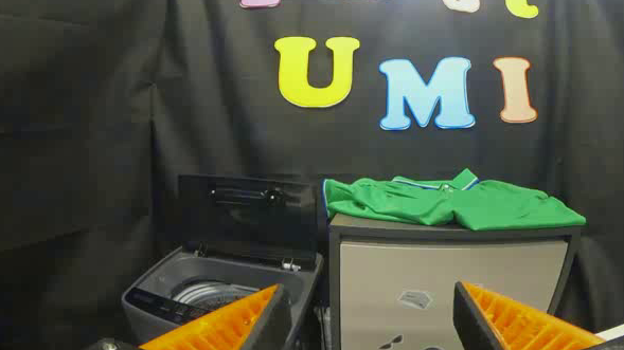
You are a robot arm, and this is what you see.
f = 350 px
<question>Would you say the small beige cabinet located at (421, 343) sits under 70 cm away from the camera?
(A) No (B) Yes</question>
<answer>(B) Yes</answer>
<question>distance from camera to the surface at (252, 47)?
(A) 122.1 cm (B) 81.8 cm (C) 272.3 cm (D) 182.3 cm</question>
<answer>(A) 122.1 cm</answer>
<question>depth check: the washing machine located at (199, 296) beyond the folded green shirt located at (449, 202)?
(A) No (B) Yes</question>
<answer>(B) Yes</answer>
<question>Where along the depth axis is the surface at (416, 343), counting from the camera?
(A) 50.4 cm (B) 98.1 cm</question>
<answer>(A) 50.4 cm</answer>
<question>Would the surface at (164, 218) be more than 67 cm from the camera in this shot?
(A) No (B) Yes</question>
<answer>(B) Yes</answer>
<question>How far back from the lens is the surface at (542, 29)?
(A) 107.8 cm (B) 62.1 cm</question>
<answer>(A) 107.8 cm</answer>
